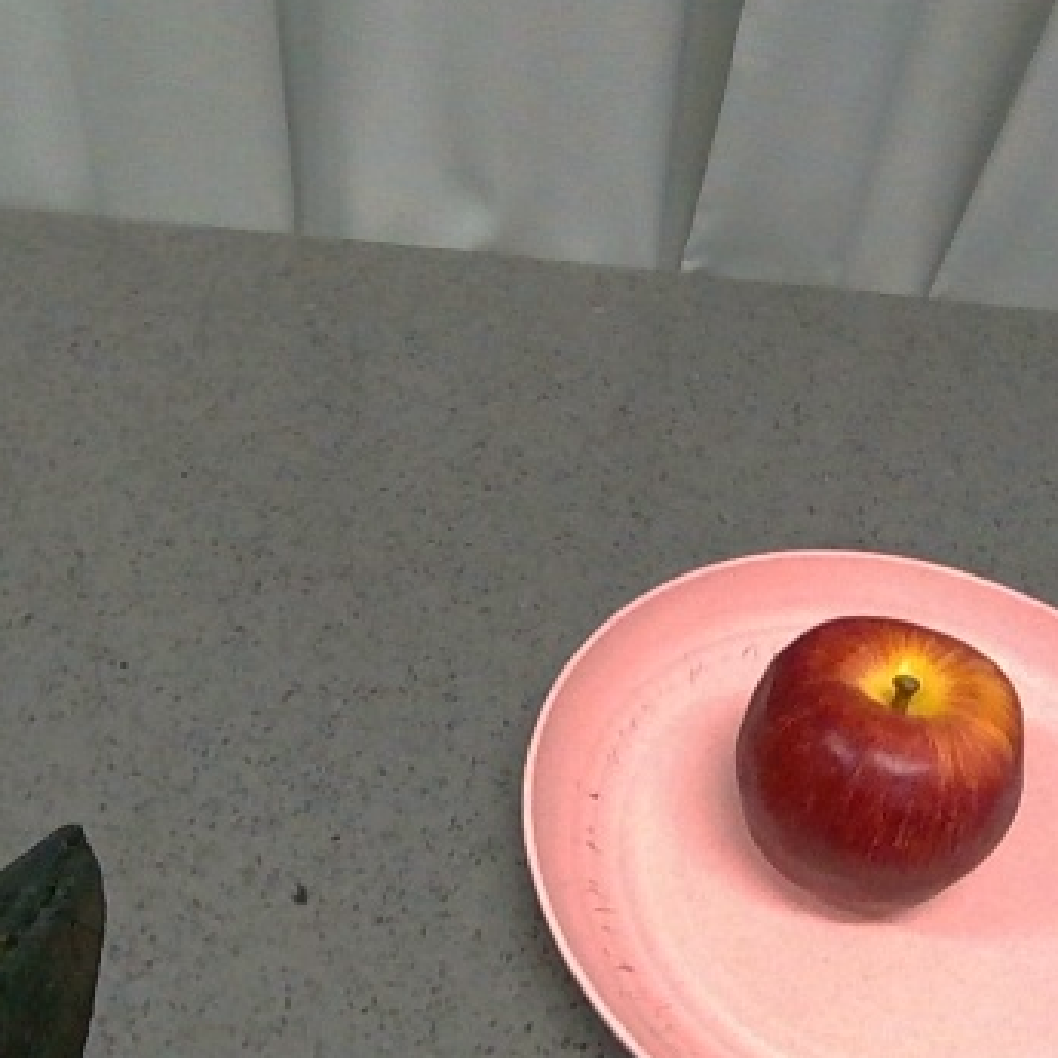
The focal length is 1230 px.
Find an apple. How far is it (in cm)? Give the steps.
Position in the image: (878, 765)
Opposite edges: (880, 617), (880, 906)
Size in the image = 906 - 617 = 289 px
Actual size ≈ 8.0 cm
Distance = focal length * actual size / size in the image = 1230 * 8.0 / 289 = 34.0 cm
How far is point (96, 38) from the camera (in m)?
0.580
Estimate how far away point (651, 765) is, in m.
0.396
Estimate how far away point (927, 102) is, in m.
0.568
